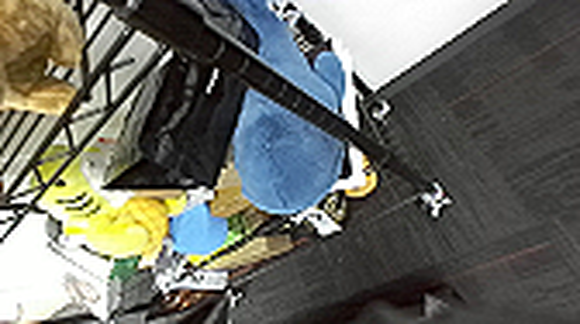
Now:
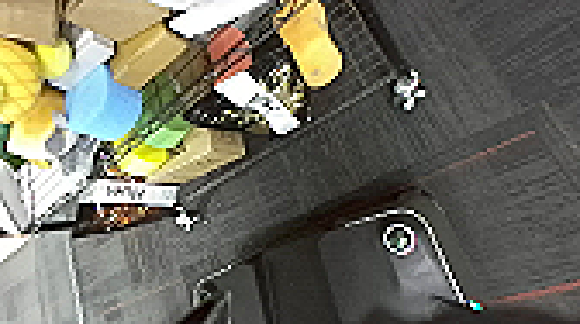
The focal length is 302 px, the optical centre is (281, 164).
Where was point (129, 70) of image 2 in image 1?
[224, 209]
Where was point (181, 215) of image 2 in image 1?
[227, 294]
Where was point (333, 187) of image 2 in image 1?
[368, 277]
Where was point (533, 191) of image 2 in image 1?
[554, 298]
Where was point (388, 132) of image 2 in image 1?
[417, 232]
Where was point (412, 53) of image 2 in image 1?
[436, 164]
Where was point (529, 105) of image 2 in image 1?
[543, 219]
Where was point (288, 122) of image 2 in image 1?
[331, 227]
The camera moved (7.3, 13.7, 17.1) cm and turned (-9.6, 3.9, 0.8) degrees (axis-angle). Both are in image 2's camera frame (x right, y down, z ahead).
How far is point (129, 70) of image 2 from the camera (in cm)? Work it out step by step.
In image 1: (224, 209)
Lens distortion: small
With the camera's turn undone = (224, 209) rotated by (9.6, -3.9, -0.8) degrees = (203, 159)
Shift in y = 159 − 70 = 89 px
Pixels from centre = 159 − 164 = -5 px
Depth = (focal length × move down − pixels from centre × move ahead) ÷ shift = (302 × 13.7 − (-5) × 17.1) ÷ 89 = (4137.4 − (-85.5)) ÷ 89 = 4222.9 ÷ 89 = 47.4 cm
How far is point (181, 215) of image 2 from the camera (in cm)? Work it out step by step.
In image 1: (227, 294)
Lens distortion: small
With the camera's turn undone = (227, 294) rotated by (9.6, -3.9, -0.8) degrees = (210, 240)
Shift in x = 210 − 181 = 29 px
Pixels from centre = 210 − 281 = -71 px
Depth = (focal length × move right − pixels from centre × move ahead) ÷ shift = (302 × 7.3 − (-71) × 17.1) ÷ 29 = (2204.6 − (-1214.1)) ÷ 29 = 3418.7 ÷ 29 = 117.9 cm
